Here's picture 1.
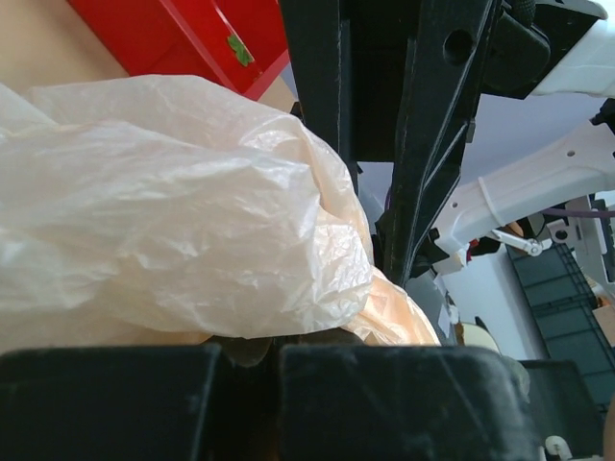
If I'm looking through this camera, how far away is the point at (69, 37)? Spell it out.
twenty-nine centimetres
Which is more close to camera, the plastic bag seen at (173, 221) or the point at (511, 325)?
the plastic bag seen at (173, 221)
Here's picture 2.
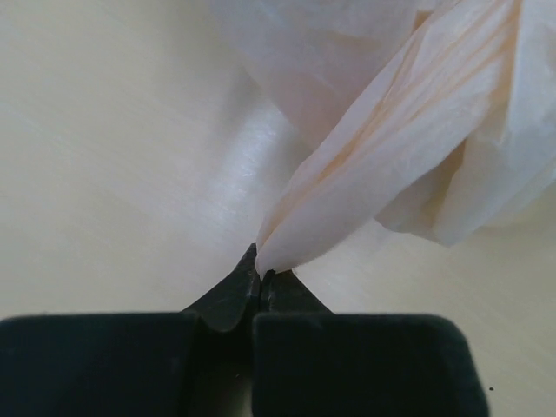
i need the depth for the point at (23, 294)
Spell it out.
twenty-four centimetres
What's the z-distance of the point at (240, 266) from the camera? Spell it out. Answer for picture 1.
seven centimetres
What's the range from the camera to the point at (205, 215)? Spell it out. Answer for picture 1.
seven centimetres
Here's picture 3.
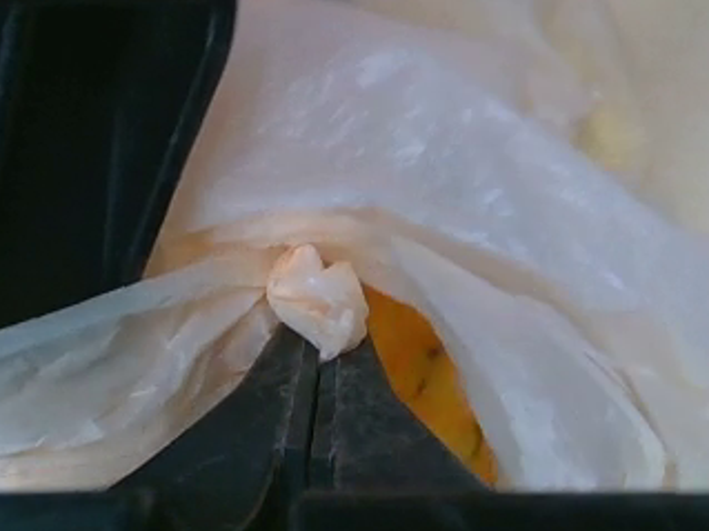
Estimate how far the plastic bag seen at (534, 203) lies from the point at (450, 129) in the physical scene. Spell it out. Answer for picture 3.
three centimetres
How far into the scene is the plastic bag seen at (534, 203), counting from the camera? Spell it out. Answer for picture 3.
twenty-five centimetres
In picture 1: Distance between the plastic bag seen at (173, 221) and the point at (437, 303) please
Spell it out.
ninety-three centimetres
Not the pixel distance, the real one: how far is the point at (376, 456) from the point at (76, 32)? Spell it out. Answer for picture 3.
six centimetres
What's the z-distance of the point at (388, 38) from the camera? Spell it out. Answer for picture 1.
twelve centimetres
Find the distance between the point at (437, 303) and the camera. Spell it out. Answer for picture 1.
ninety-one centimetres
